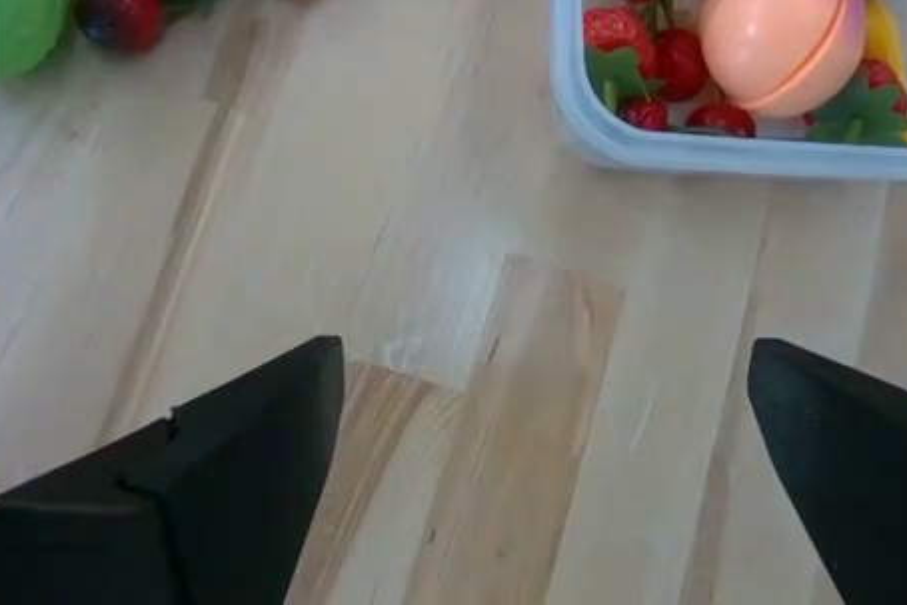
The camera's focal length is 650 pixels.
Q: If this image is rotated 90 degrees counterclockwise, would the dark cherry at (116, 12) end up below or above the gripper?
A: below
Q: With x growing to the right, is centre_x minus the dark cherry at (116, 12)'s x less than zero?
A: no
